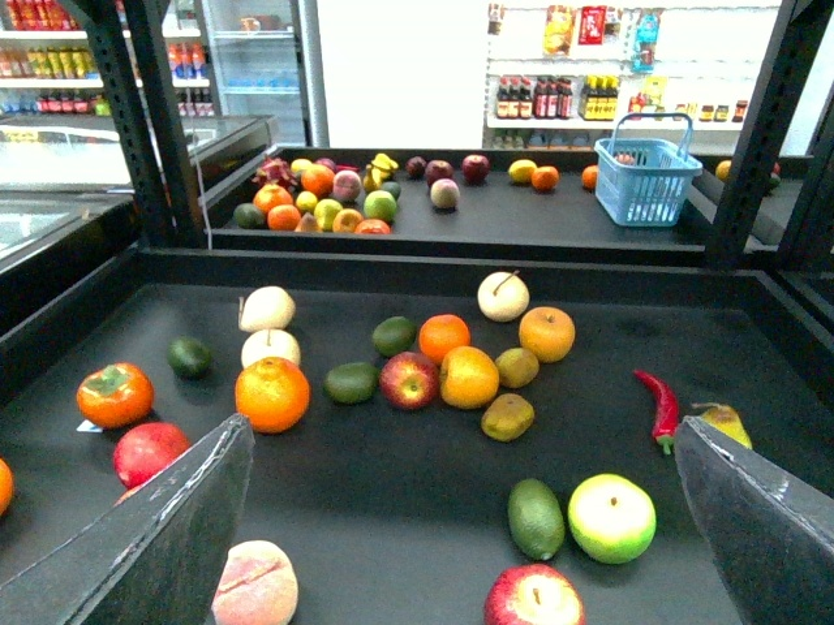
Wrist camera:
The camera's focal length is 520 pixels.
Which of the green apple at (613, 521) or the lemon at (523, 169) could the wrist camera touch with a shorter straight move?
A: the green apple B: the lemon
A

If a robot told to pick up whichever of the red chili at (667, 413) or the red apple at (409, 376) is on the right grabbed the wrong one, which did it grab?
A: the red chili B: the red apple
B

Trimming the image upward from its lower edge, which of the green apple at (613, 521) or the lemon is the first to be trimmed off?
A: the green apple B: the lemon
A

If the arm picks up objects in order from the left of the image to the right, which does it grab first, the green apple at (613, 521) or the red apple at (409, 376)?
A: the green apple B: the red apple
B

Reading the image from its top edge downward, does the red apple at (409, 376) come before the lemon?
A: no B: yes
A

Suppose the image is a map with north at the bottom. Is the red apple at (409, 376) north of the green apple at (613, 521)?
A: yes B: no
B

